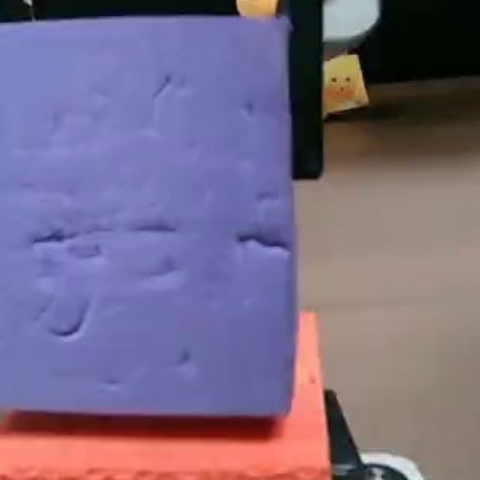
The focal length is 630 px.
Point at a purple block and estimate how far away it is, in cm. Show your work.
Position in the image: (103, 161)
Edges: (99, 19), (112, 413)
Size in the image = √((112 - 99)² + (413 - 19)²) = 394 px
Physical size ≈ 5.9 cm
Distance = focal length × physical size / size in the image = 630 × 5.9 / 394 = 9.4 cm
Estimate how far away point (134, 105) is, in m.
0.087
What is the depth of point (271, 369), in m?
0.095
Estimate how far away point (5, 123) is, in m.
0.089
